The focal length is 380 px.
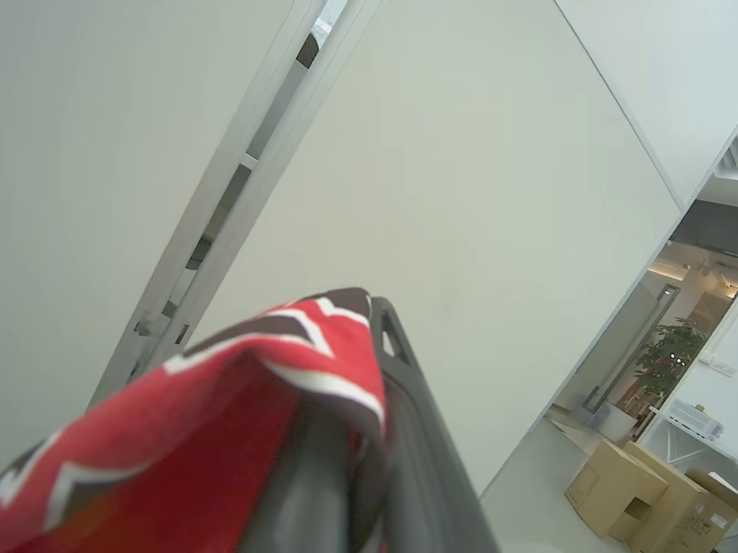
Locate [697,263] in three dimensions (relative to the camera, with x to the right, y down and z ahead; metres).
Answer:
(3.172, -0.130, 3.664)

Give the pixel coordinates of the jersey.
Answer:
(210, 430)

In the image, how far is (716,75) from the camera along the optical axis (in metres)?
0.857

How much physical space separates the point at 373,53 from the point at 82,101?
0.372m

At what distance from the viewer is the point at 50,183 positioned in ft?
1.366

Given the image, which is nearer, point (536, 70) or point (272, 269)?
point (272, 269)

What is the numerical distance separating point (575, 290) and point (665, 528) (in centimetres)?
178.2

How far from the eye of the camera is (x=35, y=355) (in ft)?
1.543

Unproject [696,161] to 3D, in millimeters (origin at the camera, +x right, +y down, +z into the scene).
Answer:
(823, -289, 950)

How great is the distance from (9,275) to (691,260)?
15.920 feet

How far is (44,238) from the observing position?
1.418 feet

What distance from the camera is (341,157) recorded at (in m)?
0.562

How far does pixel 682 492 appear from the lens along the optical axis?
184.9cm

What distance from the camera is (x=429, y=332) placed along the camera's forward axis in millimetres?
766

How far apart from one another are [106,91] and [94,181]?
10.5cm

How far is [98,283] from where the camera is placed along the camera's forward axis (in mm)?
477

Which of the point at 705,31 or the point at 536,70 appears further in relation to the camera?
the point at 705,31

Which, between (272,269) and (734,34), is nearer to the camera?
(272,269)
